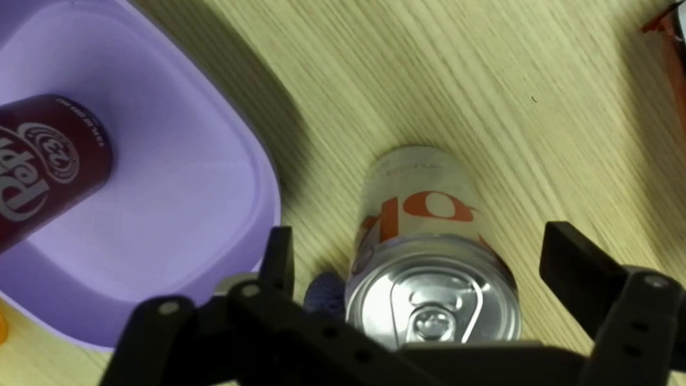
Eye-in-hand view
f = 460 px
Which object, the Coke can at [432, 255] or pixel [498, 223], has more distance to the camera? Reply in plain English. Given the Coke can at [432, 255] and pixel [498, 223], the farther one from the lens is pixel [498, 223].
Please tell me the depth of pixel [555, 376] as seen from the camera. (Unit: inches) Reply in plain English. The z-distance from the camera to pixel [555, 376] is 3.6 inches.
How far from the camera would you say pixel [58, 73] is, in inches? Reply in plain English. Looking through the camera, pixel [58, 73] is about 9.2 inches away.
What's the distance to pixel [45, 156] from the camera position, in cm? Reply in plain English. Along the camera's viewing axis, pixel [45, 156] is 19.4 centimetres out.
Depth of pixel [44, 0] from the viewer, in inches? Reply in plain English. From where the picture was taken, pixel [44, 0] is about 8.6 inches away.
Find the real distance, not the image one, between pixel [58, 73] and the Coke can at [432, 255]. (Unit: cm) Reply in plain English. As the crow flies, pixel [58, 73] to the Coke can at [432, 255] is 21.0 centimetres.
